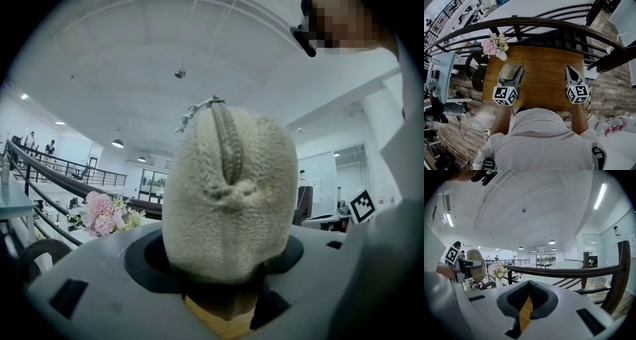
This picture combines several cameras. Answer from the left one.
Q: Distance of the surface at (280, 87) from the lens in metres?
A: ~1.30 metres.
Q: Would you say the surface at (236, 94) sits under 1 metre away from the camera? Yes or no?
A: No.
Q: Please report the distance between the lens and the surface at (208, 81). (in metres)
A: ~1.95 metres.
